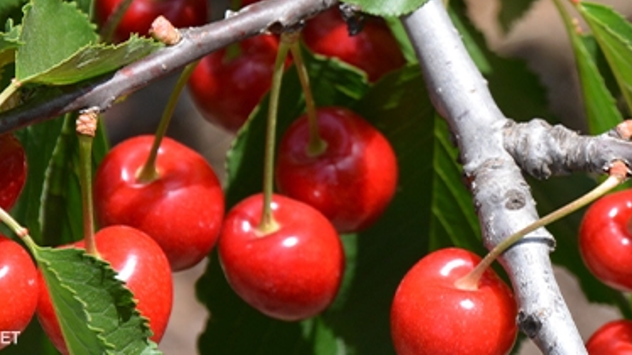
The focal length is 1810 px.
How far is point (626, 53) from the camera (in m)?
0.279
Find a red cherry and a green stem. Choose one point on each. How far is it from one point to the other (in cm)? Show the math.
Red cherry: at (163, 198), depth ≈ 27.1 cm
Green stem: at (272, 136), depth ≈ 27.1 cm
Difference across the image ≈ 1.9 cm
Depth difference = 27.1 − 27.1 = 0.0 cm
Distance = √(difference across the image² + depth difference²) = √(1.9² + 0.0²) = 1.9 cm
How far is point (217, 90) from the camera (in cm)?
30.1
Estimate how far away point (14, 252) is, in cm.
24.6
